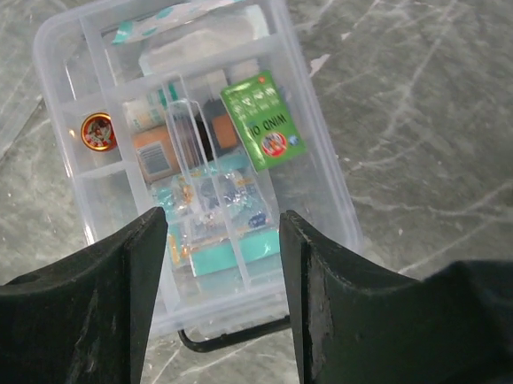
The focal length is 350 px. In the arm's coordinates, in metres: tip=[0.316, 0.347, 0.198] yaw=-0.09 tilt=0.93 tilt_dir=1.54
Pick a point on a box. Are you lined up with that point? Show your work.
Box: at (167, 156)
Where the gripper would land if it went straight down: (244, 202)
Error right in the picture: about -0.066 m
Error up in the picture: about 0.038 m
Picture right, in the arm's axes = (cos(yaw), sin(yaw)) = (cos(-0.09), sin(-0.09)) = (0.996, -0.090)
Picture up, in the arm's axes = (-sin(yaw), cos(yaw)) = (0.090, 0.996)
Move = error right * picture right + error up * picture up = -0.066 * (0.996, -0.090) + 0.038 * (0.090, 0.996) = (-0.062, 0.044) m
Goal = tip + move = (0.316, 0.347) + (-0.062, 0.044) = (0.254, 0.391) m
Length of the move = sqrt((-0.062)^2 + 0.044^2) = 0.076 m
Lined up (within 0.02 m)? 0.076 >= 0.02, so no
